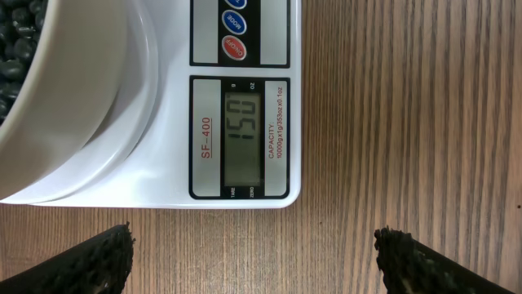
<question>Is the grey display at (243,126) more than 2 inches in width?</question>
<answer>no</answer>
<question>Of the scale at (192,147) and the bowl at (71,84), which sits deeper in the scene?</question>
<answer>the scale</answer>
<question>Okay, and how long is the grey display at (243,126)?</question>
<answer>2.0 inches</answer>
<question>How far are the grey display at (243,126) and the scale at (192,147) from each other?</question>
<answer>1.2 inches</answer>
